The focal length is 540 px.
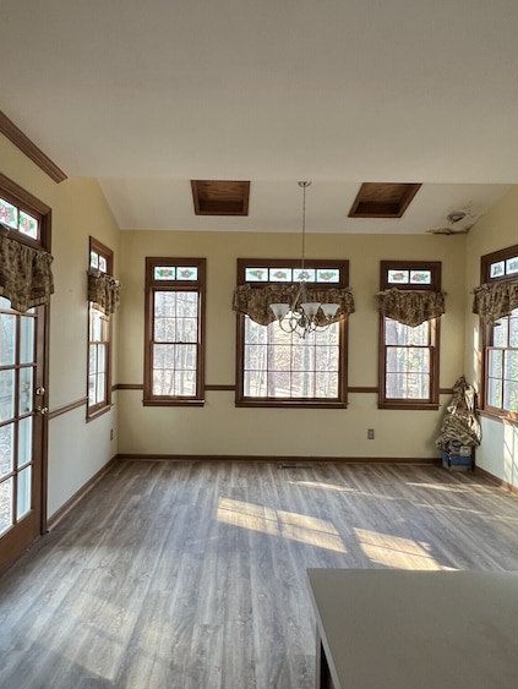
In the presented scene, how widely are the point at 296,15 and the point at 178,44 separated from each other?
1.79ft

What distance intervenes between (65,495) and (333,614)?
12.6 ft

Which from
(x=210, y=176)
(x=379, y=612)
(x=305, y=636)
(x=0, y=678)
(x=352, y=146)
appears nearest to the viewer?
(x=379, y=612)

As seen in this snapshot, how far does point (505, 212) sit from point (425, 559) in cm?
389

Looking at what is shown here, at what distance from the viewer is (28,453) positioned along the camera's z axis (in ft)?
12.2

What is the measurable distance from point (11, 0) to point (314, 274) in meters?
5.04

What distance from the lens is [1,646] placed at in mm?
2539

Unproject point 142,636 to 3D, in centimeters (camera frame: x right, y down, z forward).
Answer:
(-59, 148, 269)

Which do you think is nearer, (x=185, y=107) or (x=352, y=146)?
(x=185, y=107)

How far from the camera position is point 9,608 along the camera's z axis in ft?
9.51

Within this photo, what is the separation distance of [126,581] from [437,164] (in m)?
3.51

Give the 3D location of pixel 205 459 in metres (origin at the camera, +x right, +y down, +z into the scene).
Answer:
(-0.68, 1.44, 6.68)

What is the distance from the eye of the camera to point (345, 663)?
1039 mm

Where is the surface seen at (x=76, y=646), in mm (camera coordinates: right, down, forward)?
(-892, 1474, 2577)

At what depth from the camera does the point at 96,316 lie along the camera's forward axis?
18.4 ft

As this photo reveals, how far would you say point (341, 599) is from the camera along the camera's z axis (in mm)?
1310

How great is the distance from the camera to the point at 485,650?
1093 millimetres

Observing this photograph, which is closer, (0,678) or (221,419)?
(0,678)

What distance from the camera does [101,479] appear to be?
5.69 meters

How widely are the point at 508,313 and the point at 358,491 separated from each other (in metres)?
2.38

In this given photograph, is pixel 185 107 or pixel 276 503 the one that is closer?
pixel 185 107

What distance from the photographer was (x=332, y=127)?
325 centimetres

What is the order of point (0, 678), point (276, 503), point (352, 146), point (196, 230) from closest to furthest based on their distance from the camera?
point (0, 678) → point (352, 146) → point (276, 503) → point (196, 230)
